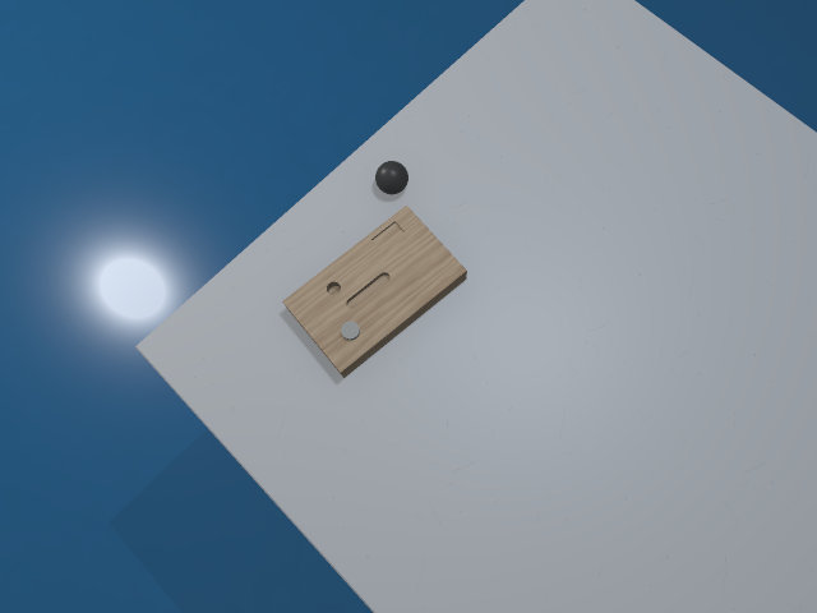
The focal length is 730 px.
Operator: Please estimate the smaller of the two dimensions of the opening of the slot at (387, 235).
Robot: around 1.9 cm
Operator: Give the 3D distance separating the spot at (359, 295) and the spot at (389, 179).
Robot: around 15.3 cm
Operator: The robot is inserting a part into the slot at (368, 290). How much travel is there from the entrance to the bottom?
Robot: around 1.0 cm
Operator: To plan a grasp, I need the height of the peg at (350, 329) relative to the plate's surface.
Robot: around 0.7 cm
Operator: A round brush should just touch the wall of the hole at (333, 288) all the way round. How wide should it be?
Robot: around 1.7 cm
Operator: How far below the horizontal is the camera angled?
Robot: around 72°
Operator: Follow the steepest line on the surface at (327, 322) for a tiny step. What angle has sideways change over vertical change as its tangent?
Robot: around 90°
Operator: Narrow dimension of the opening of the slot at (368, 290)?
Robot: around 1.4 cm
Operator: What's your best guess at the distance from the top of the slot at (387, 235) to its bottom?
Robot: around 0.5 cm
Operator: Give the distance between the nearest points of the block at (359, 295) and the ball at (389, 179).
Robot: around 2.6 cm
